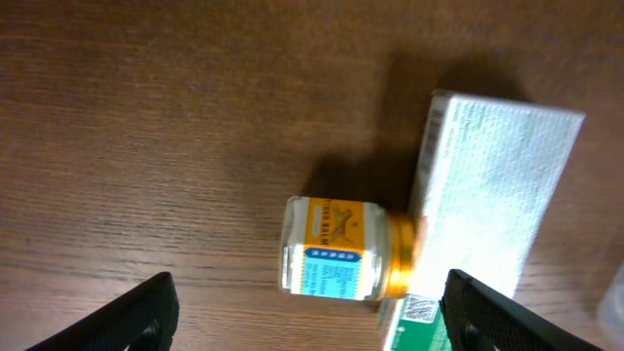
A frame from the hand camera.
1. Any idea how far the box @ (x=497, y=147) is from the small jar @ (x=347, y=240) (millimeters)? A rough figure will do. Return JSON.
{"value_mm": 70}
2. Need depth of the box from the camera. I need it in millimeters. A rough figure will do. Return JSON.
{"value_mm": 125}
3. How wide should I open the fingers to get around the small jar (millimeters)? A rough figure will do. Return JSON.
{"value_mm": 56}
